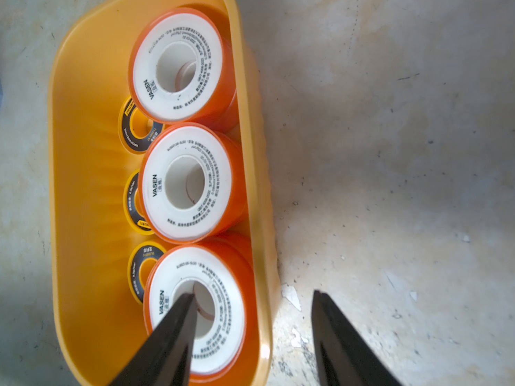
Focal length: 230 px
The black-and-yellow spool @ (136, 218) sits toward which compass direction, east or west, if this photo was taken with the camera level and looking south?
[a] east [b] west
[a]
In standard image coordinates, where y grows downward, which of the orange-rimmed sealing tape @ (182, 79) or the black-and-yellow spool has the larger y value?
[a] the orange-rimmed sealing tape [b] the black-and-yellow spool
[b]
